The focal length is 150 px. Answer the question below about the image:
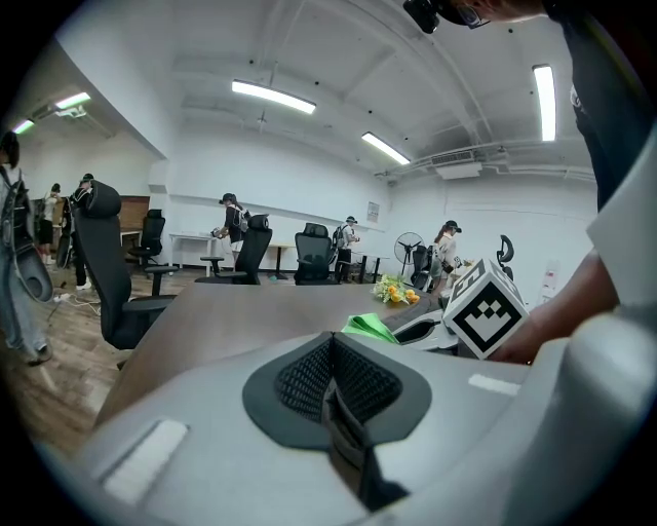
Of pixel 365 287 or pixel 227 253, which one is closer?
pixel 365 287

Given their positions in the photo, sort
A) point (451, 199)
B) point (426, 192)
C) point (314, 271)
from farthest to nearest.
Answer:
1. point (426, 192)
2. point (451, 199)
3. point (314, 271)

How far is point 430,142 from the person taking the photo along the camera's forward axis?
8.112ft

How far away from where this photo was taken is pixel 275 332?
33.3 centimetres

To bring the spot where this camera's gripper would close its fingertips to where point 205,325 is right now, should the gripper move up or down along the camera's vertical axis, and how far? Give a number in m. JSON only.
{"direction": "down", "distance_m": 0.101}

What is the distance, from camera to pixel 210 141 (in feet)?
6.999

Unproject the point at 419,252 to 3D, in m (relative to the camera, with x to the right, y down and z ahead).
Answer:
(1.904, -0.135, 3.036)

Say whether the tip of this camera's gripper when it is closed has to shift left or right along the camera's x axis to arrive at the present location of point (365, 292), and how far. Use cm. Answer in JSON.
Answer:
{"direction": "right", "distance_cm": 17.0}

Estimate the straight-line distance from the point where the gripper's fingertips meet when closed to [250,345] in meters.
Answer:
0.263

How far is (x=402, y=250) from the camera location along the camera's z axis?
11.577ft

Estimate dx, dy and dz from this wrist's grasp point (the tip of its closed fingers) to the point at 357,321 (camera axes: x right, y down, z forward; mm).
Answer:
(34, 41, 113)

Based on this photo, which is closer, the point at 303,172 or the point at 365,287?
the point at 365,287

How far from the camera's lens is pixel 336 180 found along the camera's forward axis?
11.806 ft

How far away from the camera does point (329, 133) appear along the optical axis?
107.53 inches

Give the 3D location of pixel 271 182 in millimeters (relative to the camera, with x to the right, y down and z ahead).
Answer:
(-1219, -1595, 2941)

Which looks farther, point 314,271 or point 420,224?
point 420,224

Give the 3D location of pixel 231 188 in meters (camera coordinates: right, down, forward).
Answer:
(-1.937, -1.381, 2.605)

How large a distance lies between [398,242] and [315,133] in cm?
311.4

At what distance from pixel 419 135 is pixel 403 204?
79.68 inches

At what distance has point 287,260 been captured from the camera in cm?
339.5

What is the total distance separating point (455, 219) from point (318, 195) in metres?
3.230

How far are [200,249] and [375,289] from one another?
3.290 m

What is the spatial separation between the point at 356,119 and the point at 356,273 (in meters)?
3.433

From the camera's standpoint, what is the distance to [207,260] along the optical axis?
1298mm

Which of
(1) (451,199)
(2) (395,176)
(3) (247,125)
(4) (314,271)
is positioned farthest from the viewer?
(2) (395,176)

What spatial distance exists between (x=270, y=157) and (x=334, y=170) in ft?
5.004

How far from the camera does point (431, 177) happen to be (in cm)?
337.9
